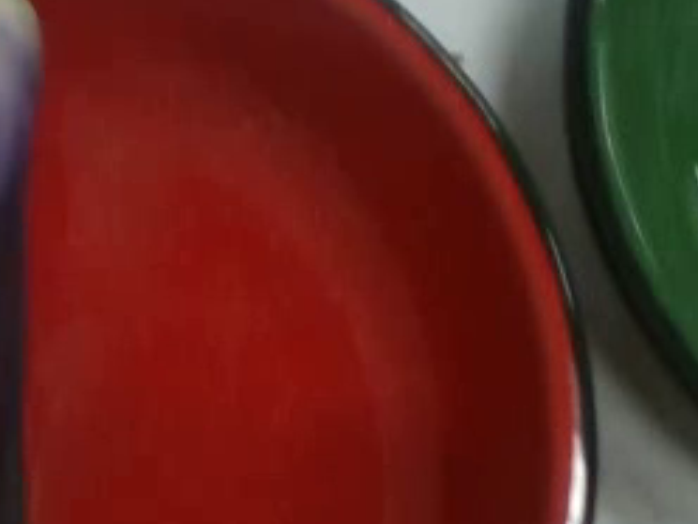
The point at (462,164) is 1.2 inches above the work surface.
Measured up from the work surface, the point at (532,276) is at 1.3 inches.
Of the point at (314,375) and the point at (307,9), the point at (314,375) is lower.
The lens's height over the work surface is 12.2 inches.
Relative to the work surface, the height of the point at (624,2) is 1.1 inches.
